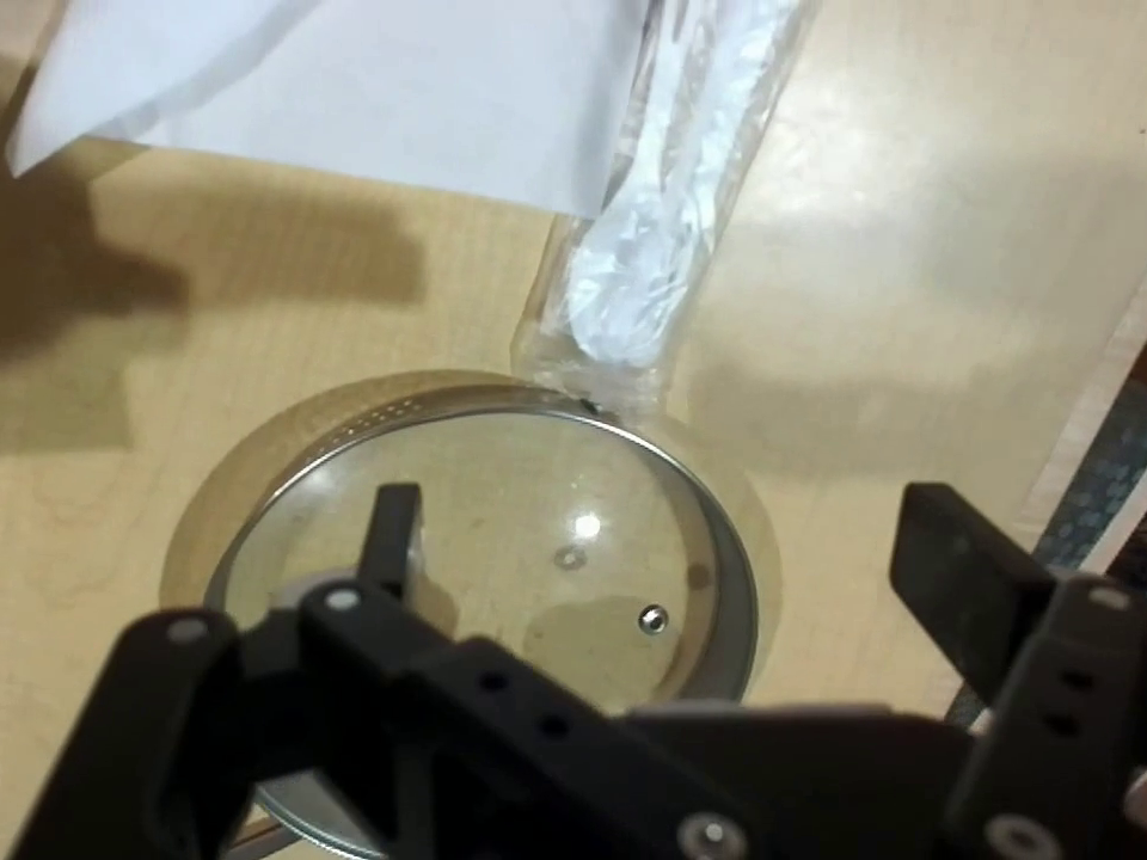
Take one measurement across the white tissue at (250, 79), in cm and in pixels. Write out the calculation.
Actual size ≈ 17.3 cm
Edges: (41, 63), (624, 109)
Size in the image = √((624 − 41)² + (109 − 63)²) = 585 px
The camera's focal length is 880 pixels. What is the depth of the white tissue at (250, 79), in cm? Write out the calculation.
Distance = focal length × actual size / size in the image = 880 × 17.3 / 585 = 26.0 cm
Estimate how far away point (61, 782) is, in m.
0.083
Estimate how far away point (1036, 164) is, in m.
0.306
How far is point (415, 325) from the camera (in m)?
0.301
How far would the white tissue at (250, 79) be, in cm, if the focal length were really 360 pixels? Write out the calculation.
Distance = focal length × actual size / size in the image = 360 × 17.3 / 585 = 10.6 cm
